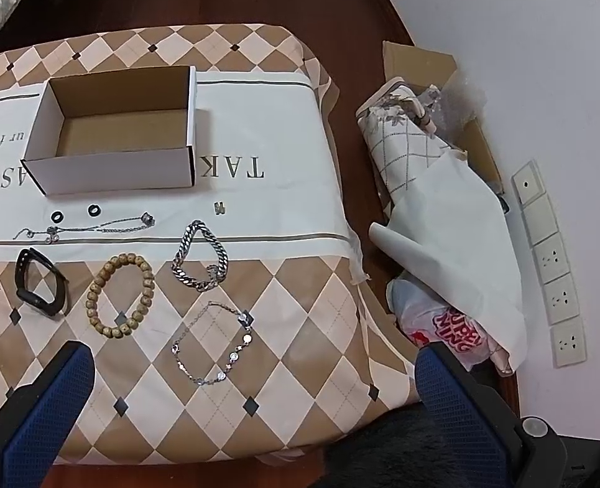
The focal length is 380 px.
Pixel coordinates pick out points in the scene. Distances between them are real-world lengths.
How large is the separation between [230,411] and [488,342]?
22.24 inches

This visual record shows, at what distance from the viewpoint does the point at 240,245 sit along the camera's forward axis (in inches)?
15.43

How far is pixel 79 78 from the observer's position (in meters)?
0.358

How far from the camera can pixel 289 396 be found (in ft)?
1.130

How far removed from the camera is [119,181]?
1.210 ft

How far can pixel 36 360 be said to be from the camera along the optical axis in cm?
30.0

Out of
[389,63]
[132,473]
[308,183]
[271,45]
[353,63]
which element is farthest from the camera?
[353,63]

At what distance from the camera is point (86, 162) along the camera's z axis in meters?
0.329

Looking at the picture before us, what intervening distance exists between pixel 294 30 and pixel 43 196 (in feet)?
3.749

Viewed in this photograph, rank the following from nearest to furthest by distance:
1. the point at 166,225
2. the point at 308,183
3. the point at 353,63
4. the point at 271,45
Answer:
the point at 166,225 < the point at 308,183 < the point at 271,45 < the point at 353,63

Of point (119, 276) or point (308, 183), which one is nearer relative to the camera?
point (119, 276)

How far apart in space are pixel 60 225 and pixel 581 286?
0.874 metres

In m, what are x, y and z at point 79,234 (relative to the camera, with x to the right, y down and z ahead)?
(-0.232, -0.009, 0.359)

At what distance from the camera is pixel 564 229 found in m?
0.661

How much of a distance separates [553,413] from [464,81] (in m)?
0.835

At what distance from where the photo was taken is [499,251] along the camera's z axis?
73.2 centimetres

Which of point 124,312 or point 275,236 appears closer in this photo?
point 124,312

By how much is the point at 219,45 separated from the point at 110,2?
109.7cm

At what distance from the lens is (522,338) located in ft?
2.220

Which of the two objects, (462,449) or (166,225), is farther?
(166,225)

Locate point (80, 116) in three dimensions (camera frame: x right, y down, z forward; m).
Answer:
(-0.276, -0.163, 0.411)

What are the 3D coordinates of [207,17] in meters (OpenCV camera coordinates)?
(-0.312, -0.811, 1.174)

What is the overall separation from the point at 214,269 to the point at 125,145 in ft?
0.619
